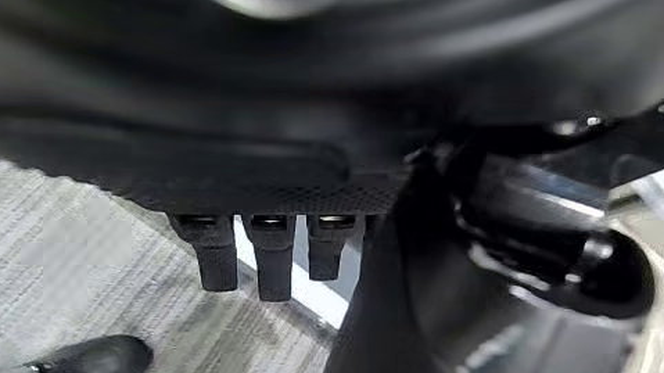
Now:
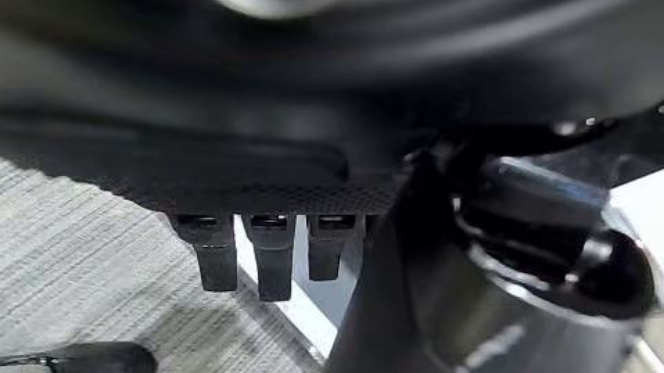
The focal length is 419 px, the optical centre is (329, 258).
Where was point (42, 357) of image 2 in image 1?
[33, 365]
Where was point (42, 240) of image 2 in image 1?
[5, 248]
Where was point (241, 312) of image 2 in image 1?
hidden
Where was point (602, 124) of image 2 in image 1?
on the gripper
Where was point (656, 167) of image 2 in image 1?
on the gripper
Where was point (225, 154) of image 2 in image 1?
on the gripper
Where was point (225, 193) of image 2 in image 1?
on the gripper
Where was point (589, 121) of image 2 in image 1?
on the gripper
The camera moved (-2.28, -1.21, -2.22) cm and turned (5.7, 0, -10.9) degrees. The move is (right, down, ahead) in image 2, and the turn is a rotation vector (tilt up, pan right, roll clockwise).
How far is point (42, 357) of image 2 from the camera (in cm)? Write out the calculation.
Same point in image 1: (33, 365)
Lens distortion: small
Without the rotation = (33, 365) rotated by (-5.7, 0, 10.9) degrees = (7, 350)
Shift in x = 7 - 42 = -35 px
Pixels from centre = 7 - 329 = -322 px
Depth = (focal length · move right - pixels from centre · move ahead) / shift = (419 · (-2.28) - (-322) · (-2.22)) / (-35) = (-955.32 - 714.84) / (-35) = -1670.16 / (-35) = 47.7 cm
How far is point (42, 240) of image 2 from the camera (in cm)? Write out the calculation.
Same point in image 1: (5, 248)
Lens distortion: small
Without the rotation = (5, 248) rotated by (-5.7, 0, 10.9) degrees = (10, 229)
Shift in x = 10 - 42 = -32 px
Pixels from centre = 10 - 329 = -319 px
Depth = (focal length · move right - pixels from centre · move ahead) / shift = (419 · (-2.28) - (-319) · (-2.22)) / (-32) = (-955.32 - 708.18) / (-32) = -1663.5 / (-32) = 52.0 cm
